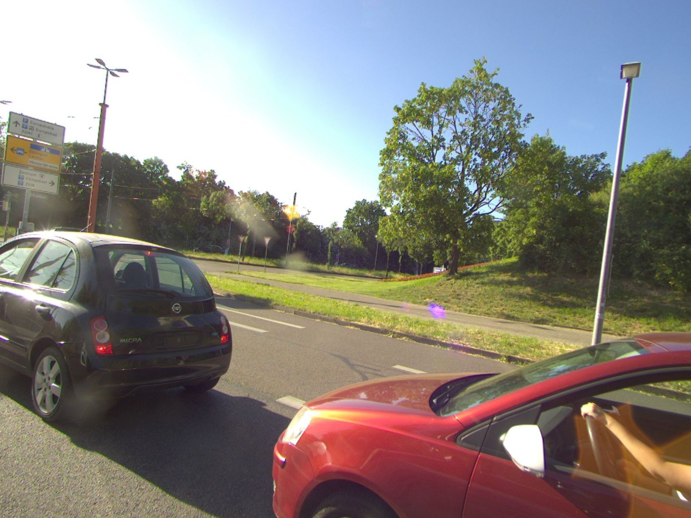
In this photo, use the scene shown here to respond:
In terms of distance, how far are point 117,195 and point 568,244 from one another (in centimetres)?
6263

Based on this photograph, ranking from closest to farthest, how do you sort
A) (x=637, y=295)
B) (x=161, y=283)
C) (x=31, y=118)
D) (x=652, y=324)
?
(x=161, y=283)
(x=652, y=324)
(x=637, y=295)
(x=31, y=118)

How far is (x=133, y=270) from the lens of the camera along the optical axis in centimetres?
466

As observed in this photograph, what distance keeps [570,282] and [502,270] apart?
418 cm

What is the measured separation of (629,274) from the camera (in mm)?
18672

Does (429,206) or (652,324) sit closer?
(652,324)

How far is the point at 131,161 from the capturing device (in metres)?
67.5

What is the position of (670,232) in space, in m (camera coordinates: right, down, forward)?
(13.72, -1.04, 18.01)

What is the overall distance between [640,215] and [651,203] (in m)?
2.61

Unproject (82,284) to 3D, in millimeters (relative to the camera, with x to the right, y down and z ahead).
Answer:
(-2141, 200, 3466)

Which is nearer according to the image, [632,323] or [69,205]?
[632,323]

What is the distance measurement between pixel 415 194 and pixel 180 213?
63.3 m

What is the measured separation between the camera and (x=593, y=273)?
19.5 meters

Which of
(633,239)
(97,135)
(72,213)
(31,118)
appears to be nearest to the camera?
(633,239)

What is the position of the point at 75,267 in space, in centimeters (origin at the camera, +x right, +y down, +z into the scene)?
(-265, 8, 417)

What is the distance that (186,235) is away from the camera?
7347cm

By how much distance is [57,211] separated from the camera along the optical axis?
62.5 metres

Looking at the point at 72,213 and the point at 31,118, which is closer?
the point at 31,118

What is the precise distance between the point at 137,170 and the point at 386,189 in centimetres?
6218

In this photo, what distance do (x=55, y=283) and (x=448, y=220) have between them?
20322mm

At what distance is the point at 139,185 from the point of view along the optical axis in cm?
6896

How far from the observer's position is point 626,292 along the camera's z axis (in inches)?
687

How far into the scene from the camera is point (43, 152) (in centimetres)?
2052
